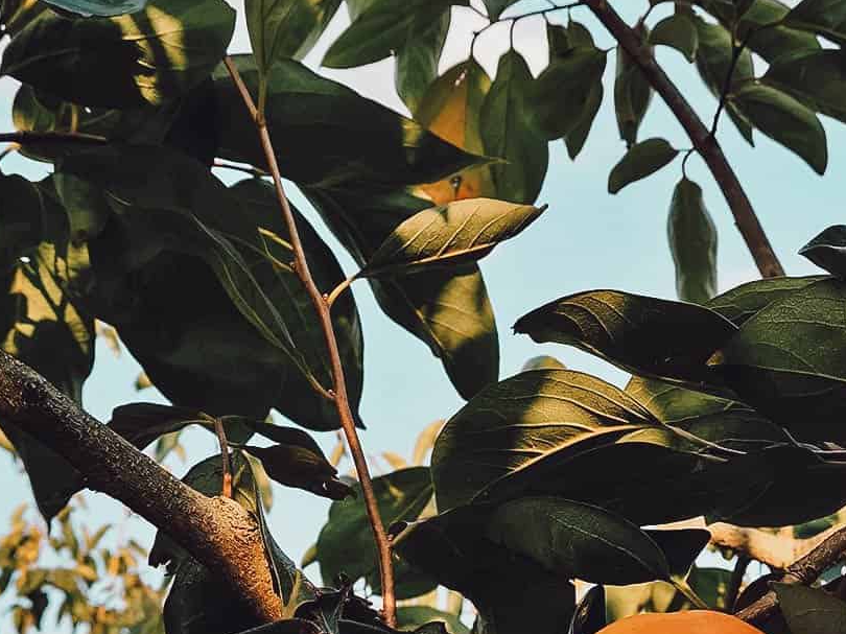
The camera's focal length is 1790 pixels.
Q1. What's the camera's distance to the surface at (208, 322)? Measure in m. Just the number.
A1. 0.648

Q2. Depth estimate for the leaf stem near (328, 342), please. Measure in m. Just the number.
A2. 0.501

Q3. Tell me how much more distant the surface at (249, 376) is than the surface at (445, 546). Measure in m. Just the number.
A3. 0.145

Q4. Compute the depth of the surface at (366, 160) in camera coordinates. Measure in m. Just the number.
A4. 0.631

